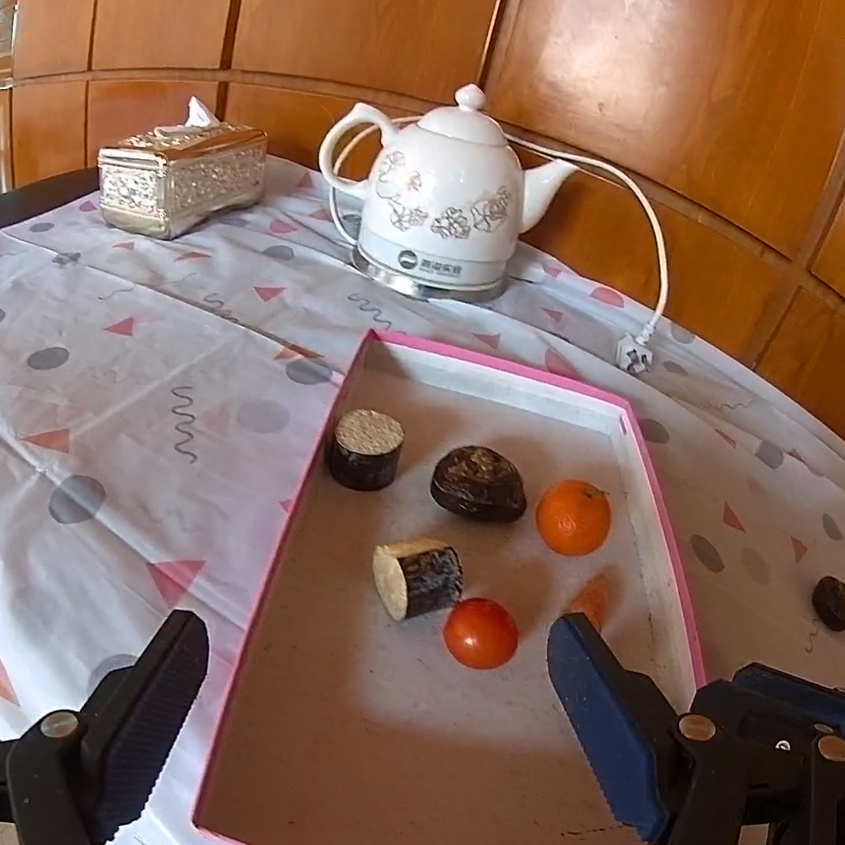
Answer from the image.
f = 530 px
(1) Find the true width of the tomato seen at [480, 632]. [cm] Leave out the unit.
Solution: 2.8
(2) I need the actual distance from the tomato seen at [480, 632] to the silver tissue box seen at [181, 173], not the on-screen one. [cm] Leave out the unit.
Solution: 49.6
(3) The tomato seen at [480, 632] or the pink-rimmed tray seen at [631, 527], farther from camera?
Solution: pink-rimmed tray
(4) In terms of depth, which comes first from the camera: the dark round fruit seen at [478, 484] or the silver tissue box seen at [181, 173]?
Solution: dark round fruit
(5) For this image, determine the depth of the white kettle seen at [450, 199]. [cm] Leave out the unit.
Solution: 39.2
